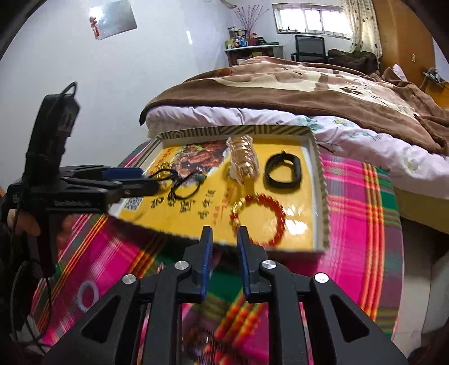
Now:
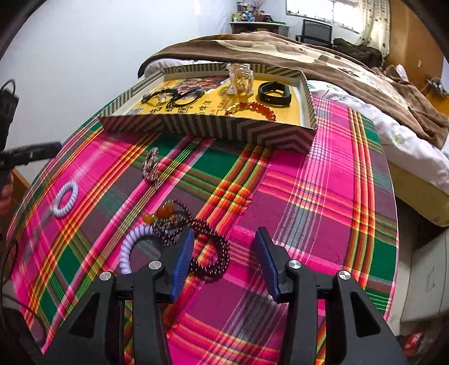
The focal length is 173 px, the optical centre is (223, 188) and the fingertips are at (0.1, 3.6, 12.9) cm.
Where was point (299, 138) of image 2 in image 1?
[310, 256]
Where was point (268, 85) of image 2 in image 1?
[276, 159]
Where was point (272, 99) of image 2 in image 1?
[281, 184]
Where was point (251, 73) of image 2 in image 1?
[253, 155]
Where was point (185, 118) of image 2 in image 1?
[189, 240]
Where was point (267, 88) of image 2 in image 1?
[274, 163]
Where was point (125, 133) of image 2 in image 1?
[131, 229]
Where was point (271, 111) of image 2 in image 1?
[280, 205]
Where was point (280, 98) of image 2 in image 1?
[290, 183]
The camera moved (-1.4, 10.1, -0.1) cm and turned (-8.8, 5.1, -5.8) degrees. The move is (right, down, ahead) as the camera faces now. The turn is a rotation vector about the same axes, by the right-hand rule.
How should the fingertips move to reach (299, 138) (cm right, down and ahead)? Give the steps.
In image 1: (310, 256)
Lens distortion: too large to triangulate
Depth ≈ 15.9 cm
Right of the camera ≈ 7.8 cm
Down from the camera ≈ -5.1 cm
From the fingertips = (right, down, depth) - fingertips = (7.8, -5.1, 15.9) - (0.1, 3.6, 12.9) = (7.7, -8.7, 3.0) cm
Would closing now pinch that exact spot? no
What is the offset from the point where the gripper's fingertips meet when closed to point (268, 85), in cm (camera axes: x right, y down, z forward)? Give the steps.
In image 1: (276, 159)
Lens distortion: too large to triangulate
Depth ≈ 25.1 cm
Right of the camera ≈ 7.8 cm
Down from the camera ≈ -17.7 cm
From the fingertips = (right, down, depth) - fingertips = (7.8, -17.7, 25.1) - (0.1, 3.6, 12.9) = (7.7, -21.3, 12.2) cm
Would closing now pinch that exact spot? no
